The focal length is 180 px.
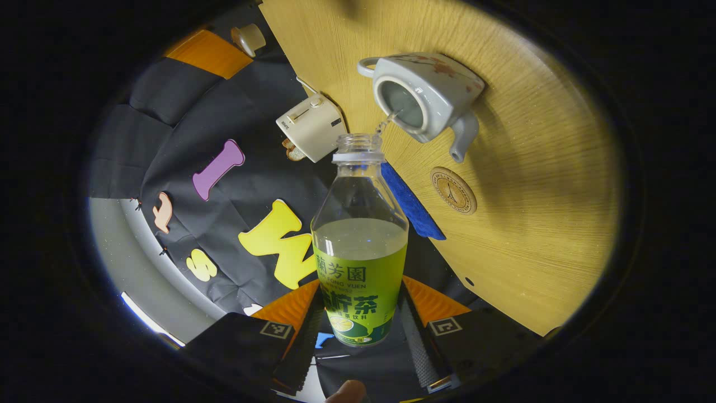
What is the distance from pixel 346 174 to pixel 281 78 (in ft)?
2.357

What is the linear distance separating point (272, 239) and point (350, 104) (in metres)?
0.570

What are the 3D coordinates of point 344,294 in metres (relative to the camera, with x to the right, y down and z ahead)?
(-0.007, 0.058, 0.088)

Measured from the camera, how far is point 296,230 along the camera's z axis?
59.2cm

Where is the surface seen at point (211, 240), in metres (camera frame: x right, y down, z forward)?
(-0.688, 0.194, 0.602)

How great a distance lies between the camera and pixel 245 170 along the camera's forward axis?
1.895 ft

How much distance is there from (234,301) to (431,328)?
1061mm

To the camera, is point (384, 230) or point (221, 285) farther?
point (221, 285)

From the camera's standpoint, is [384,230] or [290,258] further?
[290,258]

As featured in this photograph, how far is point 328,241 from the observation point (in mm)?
85

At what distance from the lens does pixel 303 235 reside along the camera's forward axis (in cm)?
59.5

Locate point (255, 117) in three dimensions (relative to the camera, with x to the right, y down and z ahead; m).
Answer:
(-0.407, -0.393, 0.542)

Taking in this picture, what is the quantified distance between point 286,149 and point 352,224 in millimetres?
612

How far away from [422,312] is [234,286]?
0.938 meters

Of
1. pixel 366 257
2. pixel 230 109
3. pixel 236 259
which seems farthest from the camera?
pixel 236 259

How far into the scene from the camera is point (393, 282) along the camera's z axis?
93 millimetres

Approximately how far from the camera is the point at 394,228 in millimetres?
89

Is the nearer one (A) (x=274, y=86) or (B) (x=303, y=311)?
(B) (x=303, y=311)

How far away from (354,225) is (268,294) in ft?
2.699

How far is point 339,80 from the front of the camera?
316 millimetres

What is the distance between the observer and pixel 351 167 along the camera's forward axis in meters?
0.091

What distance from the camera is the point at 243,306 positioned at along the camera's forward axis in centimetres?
65.0

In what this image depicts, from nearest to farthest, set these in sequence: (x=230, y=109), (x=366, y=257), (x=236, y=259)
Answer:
1. (x=366, y=257)
2. (x=230, y=109)
3. (x=236, y=259)
